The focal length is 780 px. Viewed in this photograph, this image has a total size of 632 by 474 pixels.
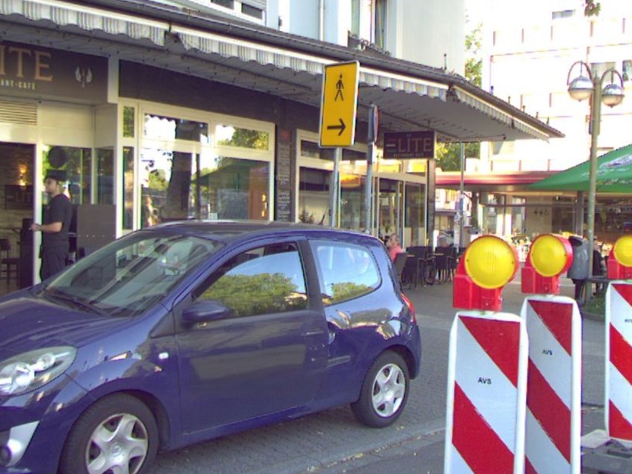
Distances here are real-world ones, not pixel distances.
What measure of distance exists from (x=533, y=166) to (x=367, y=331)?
2838cm

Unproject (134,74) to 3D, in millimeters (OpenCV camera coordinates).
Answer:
(-2575, -2206, 10842)

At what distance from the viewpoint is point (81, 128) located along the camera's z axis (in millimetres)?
11085

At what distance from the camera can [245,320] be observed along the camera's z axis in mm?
4857

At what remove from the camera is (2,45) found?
9.52m

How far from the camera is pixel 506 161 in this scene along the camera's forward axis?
35.1m

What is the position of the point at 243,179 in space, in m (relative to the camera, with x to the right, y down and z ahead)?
(-1.35, -1.02, 14.29)

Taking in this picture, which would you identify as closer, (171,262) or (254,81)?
(171,262)

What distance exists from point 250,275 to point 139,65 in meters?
5.33

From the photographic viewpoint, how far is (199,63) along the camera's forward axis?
11406 mm

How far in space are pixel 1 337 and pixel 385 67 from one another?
818 centimetres

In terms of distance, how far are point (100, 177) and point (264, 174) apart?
130 inches

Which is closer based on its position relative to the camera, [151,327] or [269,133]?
[151,327]

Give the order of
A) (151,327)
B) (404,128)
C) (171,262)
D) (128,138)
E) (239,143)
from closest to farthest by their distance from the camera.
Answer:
(151,327), (171,262), (128,138), (239,143), (404,128)

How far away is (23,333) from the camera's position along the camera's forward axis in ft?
13.9

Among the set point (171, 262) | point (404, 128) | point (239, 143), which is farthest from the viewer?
point (404, 128)

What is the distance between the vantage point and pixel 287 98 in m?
13.9

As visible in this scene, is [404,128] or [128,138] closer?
[128,138]

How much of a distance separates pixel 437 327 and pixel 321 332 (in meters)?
5.76

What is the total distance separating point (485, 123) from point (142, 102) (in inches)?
402

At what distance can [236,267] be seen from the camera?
6.64 meters

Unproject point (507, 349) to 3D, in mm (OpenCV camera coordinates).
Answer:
(2202, 1260, 9179)

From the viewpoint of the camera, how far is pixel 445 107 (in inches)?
637
